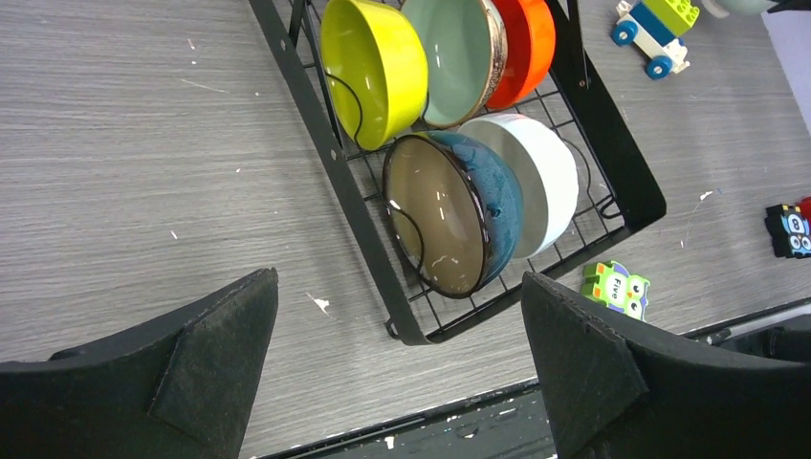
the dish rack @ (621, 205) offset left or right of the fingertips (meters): right 0.228
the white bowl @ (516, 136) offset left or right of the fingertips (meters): right 0.078
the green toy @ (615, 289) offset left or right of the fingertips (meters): right 0.211
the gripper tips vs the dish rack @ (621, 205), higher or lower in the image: lower
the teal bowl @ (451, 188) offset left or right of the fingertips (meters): right 0.034
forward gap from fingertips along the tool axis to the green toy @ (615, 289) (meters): 0.137
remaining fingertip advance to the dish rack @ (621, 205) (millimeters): 215
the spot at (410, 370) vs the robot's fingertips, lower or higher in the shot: lower
